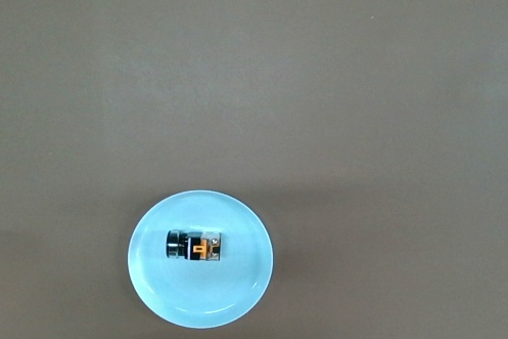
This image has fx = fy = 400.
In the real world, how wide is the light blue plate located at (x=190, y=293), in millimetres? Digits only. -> 185
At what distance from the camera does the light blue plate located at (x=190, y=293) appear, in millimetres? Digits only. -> 530
